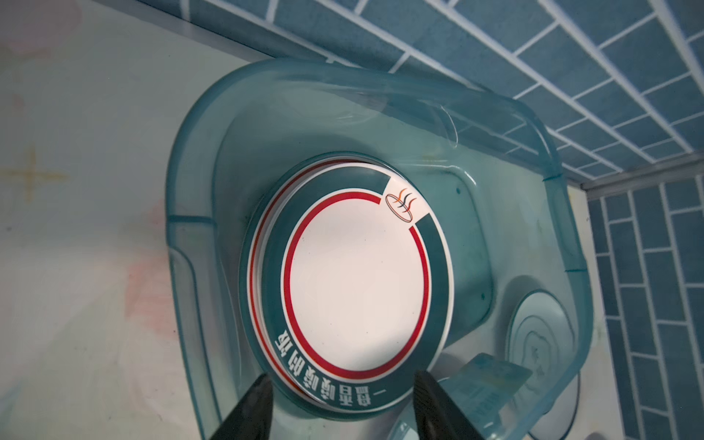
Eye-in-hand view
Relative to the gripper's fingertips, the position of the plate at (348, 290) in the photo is higher.
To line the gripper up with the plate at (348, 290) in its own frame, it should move 0.1 inches right and 1.6 inches down.
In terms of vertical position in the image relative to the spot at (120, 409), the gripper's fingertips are further up.
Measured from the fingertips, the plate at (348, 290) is 4.2 inches away.
